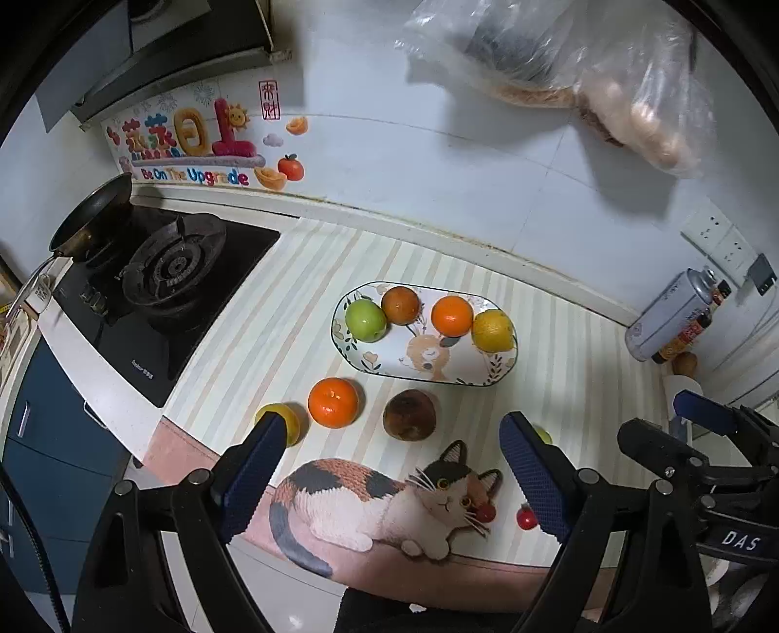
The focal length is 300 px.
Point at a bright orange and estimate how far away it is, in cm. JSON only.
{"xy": [334, 403], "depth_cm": 34.6}
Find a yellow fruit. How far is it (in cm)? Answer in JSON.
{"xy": [491, 332], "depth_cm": 39.9}
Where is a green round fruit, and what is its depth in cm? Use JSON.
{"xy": [366, 322], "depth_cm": 40.1}
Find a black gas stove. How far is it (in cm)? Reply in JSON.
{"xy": [144, 297], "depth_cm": 41.8}
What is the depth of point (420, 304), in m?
0.474
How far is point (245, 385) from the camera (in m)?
0.394
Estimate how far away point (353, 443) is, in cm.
36.7
